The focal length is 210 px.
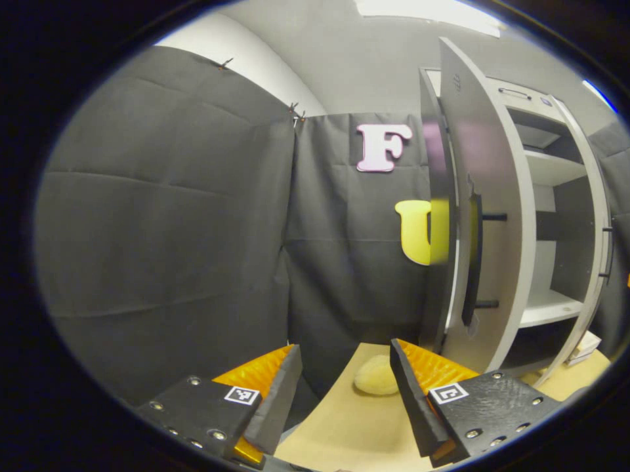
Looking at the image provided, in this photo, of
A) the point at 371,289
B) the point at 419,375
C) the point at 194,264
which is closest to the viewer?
the point at 419,375

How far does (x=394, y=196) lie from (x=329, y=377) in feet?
3.289

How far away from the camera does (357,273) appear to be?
2.640 ft

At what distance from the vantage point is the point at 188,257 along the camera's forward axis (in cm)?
56.7

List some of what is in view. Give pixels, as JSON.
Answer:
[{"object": "tall pale cabinet", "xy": [553, 217]}, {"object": "long dark handle", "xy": [472, 263]}, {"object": "wooden counter", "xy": [344, 427]}, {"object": "coaster", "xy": [375, 375]}]

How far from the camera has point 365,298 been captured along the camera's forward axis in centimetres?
78.8

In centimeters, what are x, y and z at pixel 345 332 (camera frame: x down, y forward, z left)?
(47.5, 81.7, -12.1)

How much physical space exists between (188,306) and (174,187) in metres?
0.412

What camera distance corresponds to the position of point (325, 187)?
88.3 centimetres

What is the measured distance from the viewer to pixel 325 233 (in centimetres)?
87.4

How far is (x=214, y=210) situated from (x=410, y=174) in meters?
0.758

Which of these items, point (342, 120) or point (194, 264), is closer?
point (194, 264)

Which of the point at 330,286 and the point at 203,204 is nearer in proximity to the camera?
the point at 203,204

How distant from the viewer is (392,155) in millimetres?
792

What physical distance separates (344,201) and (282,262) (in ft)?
1.322

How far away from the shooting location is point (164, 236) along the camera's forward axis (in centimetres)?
49.4

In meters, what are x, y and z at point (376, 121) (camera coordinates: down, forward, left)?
(-0.622, 0.828, -0.271)

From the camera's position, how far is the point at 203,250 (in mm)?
613
